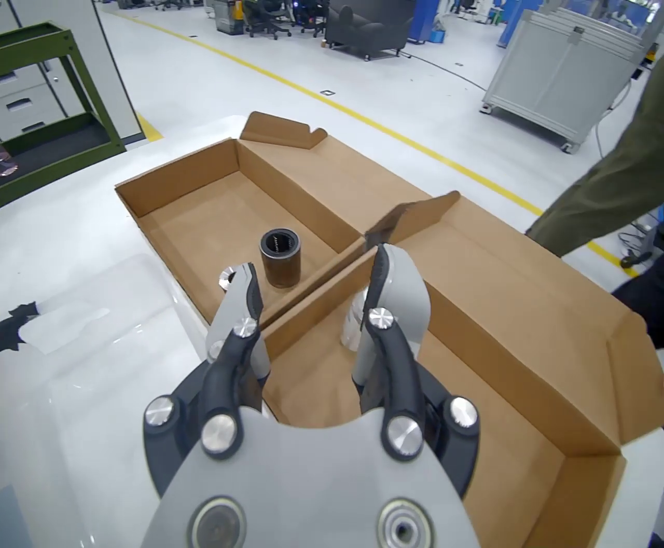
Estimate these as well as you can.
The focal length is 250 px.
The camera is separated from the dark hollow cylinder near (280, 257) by 300 millimetres.
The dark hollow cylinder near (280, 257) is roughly 48 millimetres across.
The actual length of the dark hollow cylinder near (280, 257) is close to 83 millimetres.
